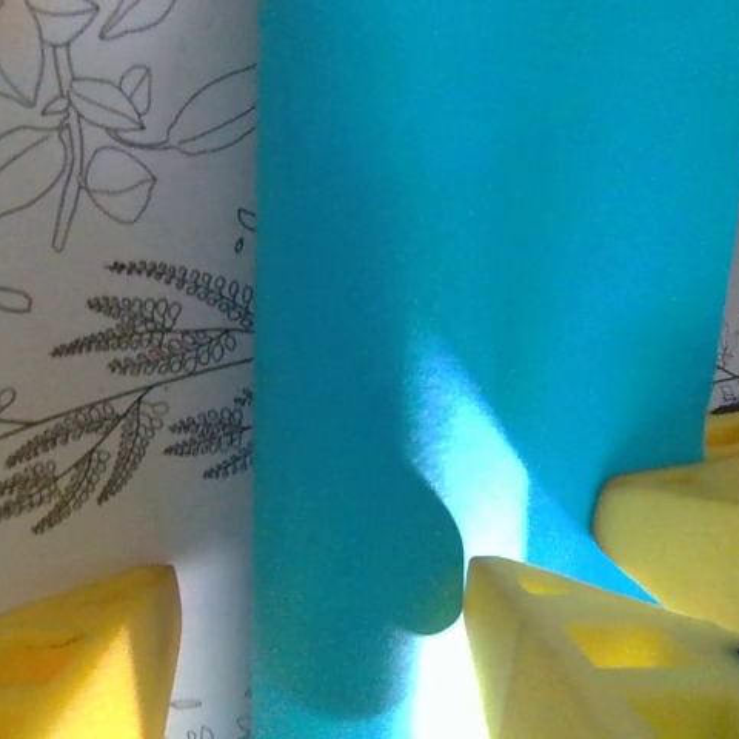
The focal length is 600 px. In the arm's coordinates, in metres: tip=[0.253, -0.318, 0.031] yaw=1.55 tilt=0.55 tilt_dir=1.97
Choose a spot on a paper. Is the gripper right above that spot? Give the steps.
Paper: pixel (34, 188)
Spot straight below the gripper: (302, 569)
Gap right in the image ≈ -0.034 m
Gap up in the image ≈ 0.061 m
Image right, in the arm's axes = (cos(yaw), sin(yaw)) = (cos(1.55), sin(1.55)) = (0.021, 1.000)
Image up, in the arm's axes = (-sin(yaw), cos(yaw)) = (-1.000, 0.021)
Move = gap right × image right + gap up × image up = -0.034 × (0.021, 1.000) + 0.061 × (-1.000, 0.021) = (-0.062, -0.033) m
Goal = tip + move = (0.253, -0.318) + (-0.062, -0.033) = (0.191, -0.351) m
Distance to move = √((-0.062)² + (-0.033)²) = 0.070 m
Lined up (within 0.02 m)? 0.070 ≥ 0.02, so no
